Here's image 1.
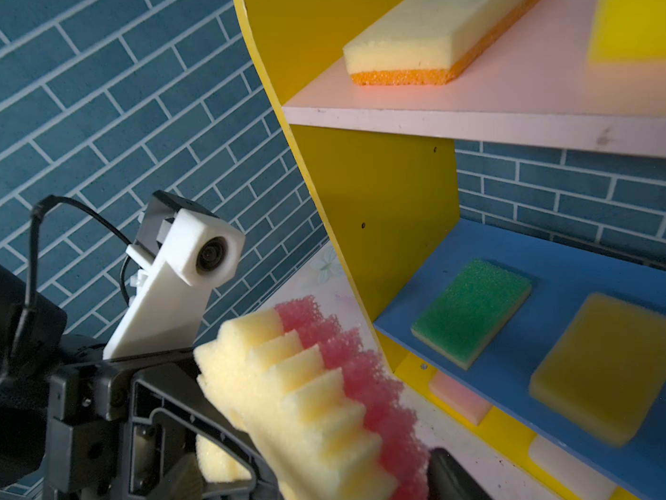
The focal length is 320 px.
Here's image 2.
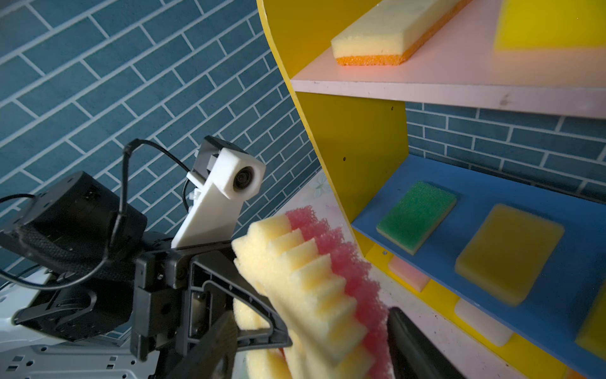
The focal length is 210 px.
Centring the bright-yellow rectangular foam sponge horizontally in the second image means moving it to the left.
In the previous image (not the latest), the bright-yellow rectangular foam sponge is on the right.
